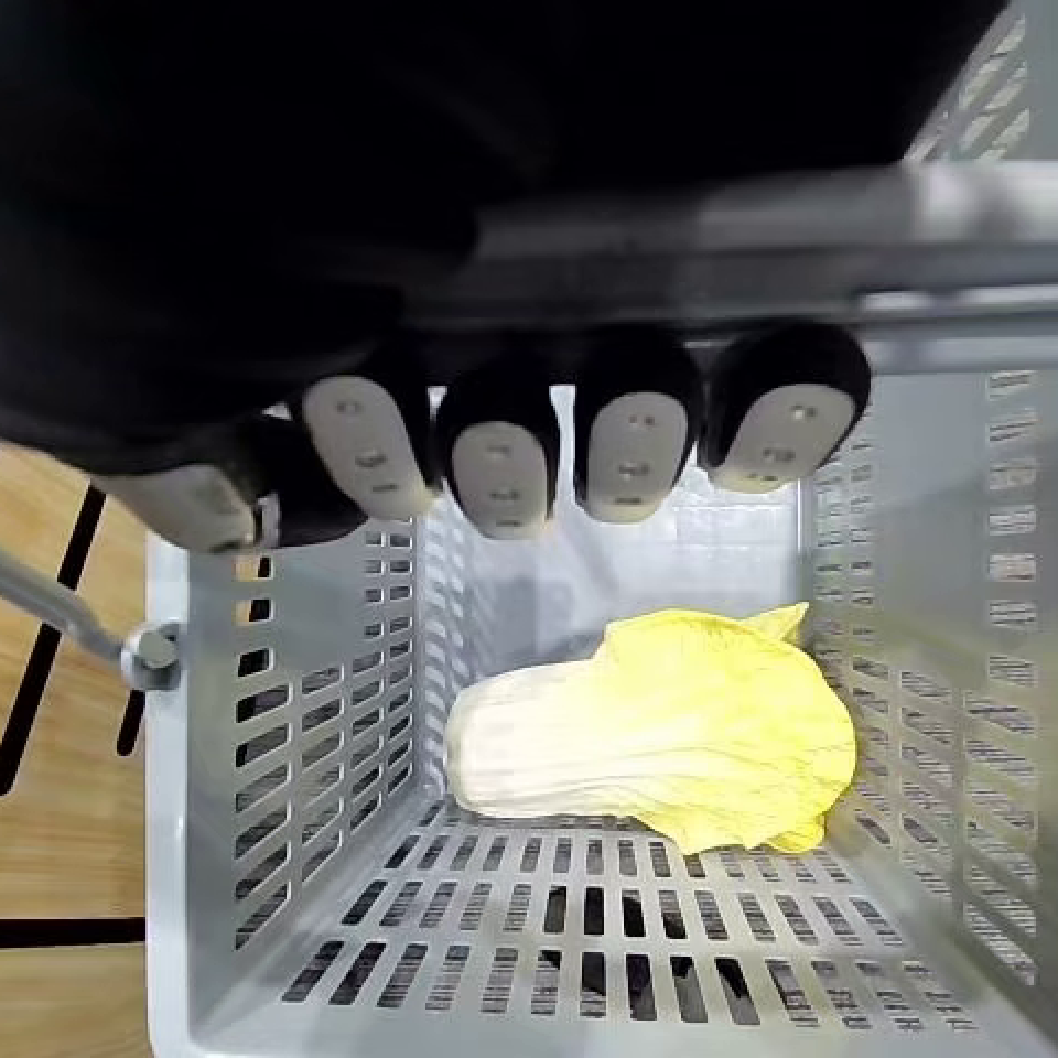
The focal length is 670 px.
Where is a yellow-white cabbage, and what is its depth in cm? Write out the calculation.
Pixel: (666, 739)
Edge pixels: (447, 745), (854, 725)
Apparent span = √((854 − 447)² + (745 − 725)²) = 407 px
True span ≈ 20.2 cm
Depth = focal length × true span / apparent span = 670 × 20.2 / 407 = 33.3 cm
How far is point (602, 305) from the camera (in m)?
0.08
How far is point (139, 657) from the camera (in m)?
0.20
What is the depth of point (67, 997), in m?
0.39
